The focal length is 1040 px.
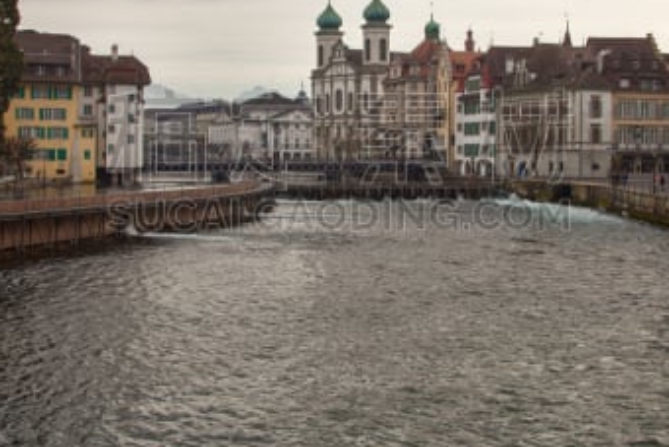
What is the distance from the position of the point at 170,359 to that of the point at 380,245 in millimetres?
32924

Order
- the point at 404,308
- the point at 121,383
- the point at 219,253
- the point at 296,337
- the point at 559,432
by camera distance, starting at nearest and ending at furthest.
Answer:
the point at 559,432
the point at 121,383
the point at 296,337
the point at 404,308
the point at 219,253

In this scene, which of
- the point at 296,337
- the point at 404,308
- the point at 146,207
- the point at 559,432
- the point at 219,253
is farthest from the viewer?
the point at 146,207

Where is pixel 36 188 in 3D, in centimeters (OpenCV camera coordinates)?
(-2062, -248, 7199)

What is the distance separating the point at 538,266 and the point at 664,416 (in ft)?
86.0

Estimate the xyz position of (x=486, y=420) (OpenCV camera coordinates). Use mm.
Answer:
(3181, 4089, 21961)

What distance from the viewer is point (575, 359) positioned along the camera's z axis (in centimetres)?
2788

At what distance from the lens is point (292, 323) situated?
33.6m

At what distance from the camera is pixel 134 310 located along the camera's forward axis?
119 feet

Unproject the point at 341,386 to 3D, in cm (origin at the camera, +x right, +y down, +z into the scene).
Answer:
(16, 387, 2501)

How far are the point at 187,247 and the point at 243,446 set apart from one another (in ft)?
130

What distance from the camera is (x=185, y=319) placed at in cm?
3447

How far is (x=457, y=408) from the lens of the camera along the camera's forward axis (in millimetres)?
22961

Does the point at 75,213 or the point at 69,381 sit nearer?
the point at 69,381

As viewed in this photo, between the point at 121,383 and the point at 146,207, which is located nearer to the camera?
the point at 121,383

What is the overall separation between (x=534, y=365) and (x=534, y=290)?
44.7 feet

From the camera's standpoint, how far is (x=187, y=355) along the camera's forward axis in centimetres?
2885

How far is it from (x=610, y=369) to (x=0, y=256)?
35.3 meters

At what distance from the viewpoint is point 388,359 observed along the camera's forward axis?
28.2 metres

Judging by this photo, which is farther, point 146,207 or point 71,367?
point 146,207

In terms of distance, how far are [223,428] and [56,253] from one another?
3600 cm

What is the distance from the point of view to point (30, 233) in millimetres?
57247

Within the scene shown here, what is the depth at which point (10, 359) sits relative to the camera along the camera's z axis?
2778 centimetres
